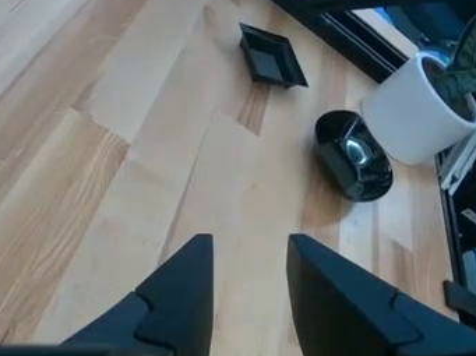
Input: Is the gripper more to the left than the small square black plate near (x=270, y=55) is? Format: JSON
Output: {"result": true}
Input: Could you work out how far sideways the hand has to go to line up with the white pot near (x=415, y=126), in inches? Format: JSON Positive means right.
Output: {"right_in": 7.4}
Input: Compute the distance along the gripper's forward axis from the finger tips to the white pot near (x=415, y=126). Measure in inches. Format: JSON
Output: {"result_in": 13.4}
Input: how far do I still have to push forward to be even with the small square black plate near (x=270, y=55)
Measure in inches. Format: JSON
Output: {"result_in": 13.9}
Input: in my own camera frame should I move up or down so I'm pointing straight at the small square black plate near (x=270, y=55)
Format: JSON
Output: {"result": "up"}
